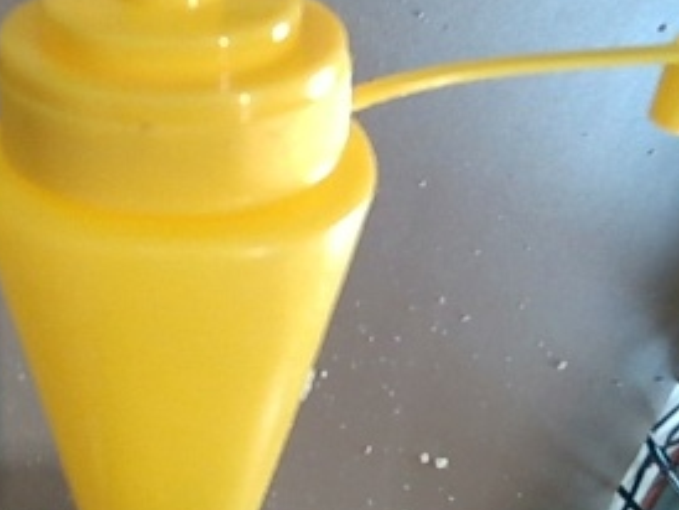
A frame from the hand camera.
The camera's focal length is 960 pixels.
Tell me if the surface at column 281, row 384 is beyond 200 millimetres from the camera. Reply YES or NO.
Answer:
NO
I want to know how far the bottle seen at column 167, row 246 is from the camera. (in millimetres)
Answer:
Depth: 92 millimetres.
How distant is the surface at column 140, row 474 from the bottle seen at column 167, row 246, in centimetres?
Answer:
roughly 3.0 centimetres
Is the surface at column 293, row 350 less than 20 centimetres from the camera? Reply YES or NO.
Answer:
YES
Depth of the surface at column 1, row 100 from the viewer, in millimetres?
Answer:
Roughly 94 millimetres.
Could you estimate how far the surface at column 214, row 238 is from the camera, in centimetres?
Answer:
It's about 9.4 centimetres away.
